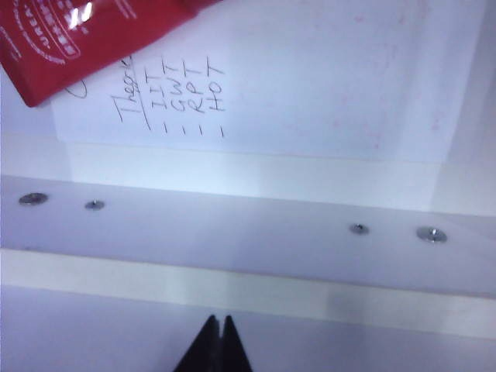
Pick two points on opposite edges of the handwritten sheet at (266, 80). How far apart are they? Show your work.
True size ≈ 17.9 cm
Edges: (84, 80), (466, 80)
Size in the image = 466 − 84 = 382 px
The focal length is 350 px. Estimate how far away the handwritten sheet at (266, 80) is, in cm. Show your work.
Depth = focal length × true size ÷ size in the image = 350 × 17.9 ÷ 382 = 16.4 cm
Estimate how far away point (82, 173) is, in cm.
20.2
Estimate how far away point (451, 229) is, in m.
0.179
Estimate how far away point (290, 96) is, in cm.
17.0
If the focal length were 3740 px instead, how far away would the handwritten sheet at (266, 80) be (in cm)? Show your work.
Depth = focal length × true size ÷ size in the image = 3740 × 17.9 ÷ 382 = 175.3 cm
